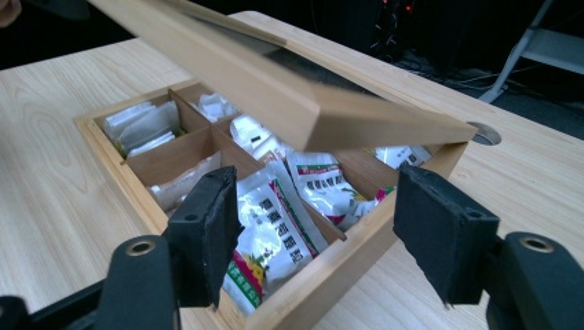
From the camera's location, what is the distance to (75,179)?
0.29m

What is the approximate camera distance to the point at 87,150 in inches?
12.65

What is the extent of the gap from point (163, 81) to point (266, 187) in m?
0.33

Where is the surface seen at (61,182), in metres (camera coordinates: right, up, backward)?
(-0.223, -0.017, -0.288)

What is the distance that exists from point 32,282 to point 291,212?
19.9 centimetres

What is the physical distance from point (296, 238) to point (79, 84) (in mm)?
415

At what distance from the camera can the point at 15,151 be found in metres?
0.32

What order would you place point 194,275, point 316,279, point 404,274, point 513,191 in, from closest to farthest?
point 194,275 < point 316,279 < point 404,274 < point 513,191

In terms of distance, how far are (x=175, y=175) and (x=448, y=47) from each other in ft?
5.78

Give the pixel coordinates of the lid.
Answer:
(276, 90)

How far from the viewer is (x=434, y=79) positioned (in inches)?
73.31

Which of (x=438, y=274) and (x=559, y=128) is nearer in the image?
(x=438, y=274)

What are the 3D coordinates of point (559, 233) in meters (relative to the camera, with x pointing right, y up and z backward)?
(0.246, -0.063, -0.273)

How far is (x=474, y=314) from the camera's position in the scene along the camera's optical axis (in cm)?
21.7

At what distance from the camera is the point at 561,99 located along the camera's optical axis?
68.30 inches

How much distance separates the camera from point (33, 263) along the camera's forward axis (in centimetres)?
22.8

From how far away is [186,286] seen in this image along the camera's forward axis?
0.07 m

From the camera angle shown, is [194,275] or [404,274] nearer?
[194,275]
